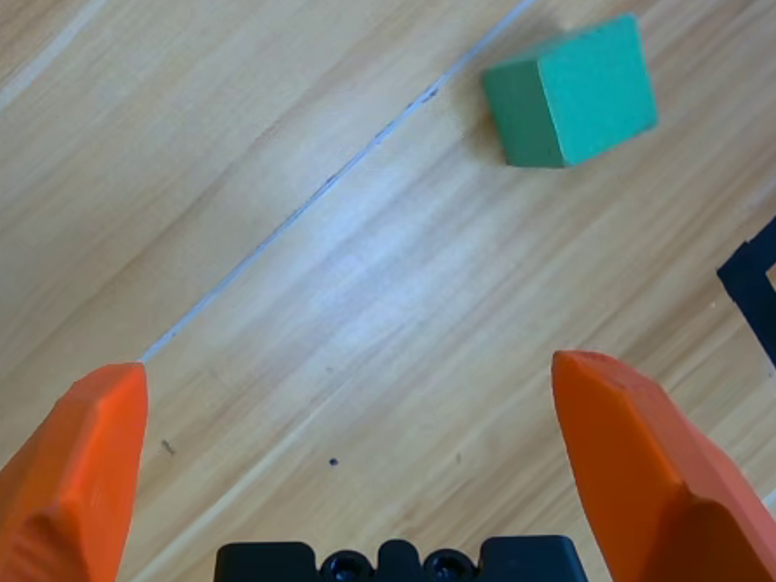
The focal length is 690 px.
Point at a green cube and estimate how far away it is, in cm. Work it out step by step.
Position in the image: (567, 100)
Edge pixels: (555, 39), (593, 155)
Size in the image = √((593 - 555)² + (155 - 39)²) = 122 px
Physical size ≈ 4.2 cm
Distance = focal length · physical size / size in the image = 690 · 4.2 / 122 = 23.8 cm
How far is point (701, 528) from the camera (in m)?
0.09
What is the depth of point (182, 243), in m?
0.26
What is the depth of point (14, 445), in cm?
26.1
